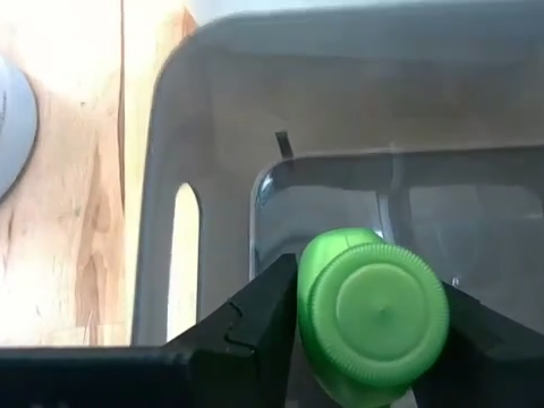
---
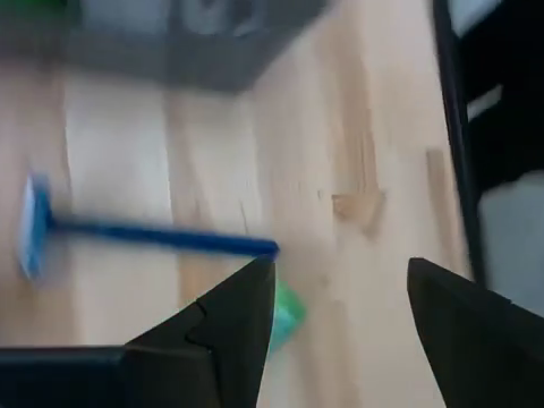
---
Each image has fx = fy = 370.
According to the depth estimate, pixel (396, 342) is 22 cm from the camera.
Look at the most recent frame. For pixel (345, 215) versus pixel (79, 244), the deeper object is pixel (345, 215).
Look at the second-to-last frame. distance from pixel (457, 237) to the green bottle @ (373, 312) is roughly 11 cm
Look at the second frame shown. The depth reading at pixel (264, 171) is 21 cm.
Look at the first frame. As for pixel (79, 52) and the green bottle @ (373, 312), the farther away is pixel (79, 52).
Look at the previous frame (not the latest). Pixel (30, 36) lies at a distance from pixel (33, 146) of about 7 cm.
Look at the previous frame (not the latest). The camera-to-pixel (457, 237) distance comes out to 15 cm.
